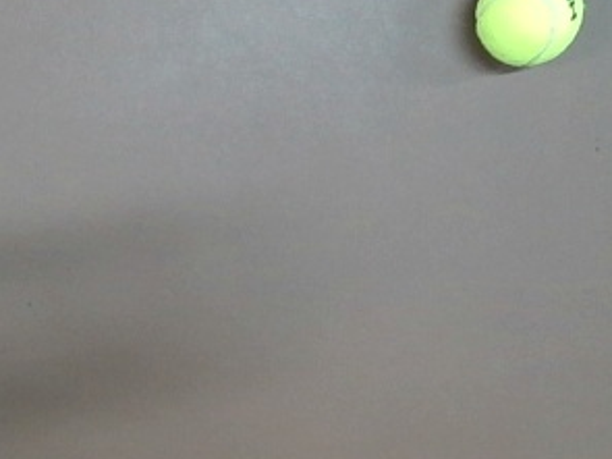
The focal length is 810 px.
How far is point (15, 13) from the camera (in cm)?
55.1
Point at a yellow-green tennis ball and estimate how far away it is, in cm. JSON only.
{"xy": [532, 5], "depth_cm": 51.0}
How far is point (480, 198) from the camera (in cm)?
58.8
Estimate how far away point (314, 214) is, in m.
0.59
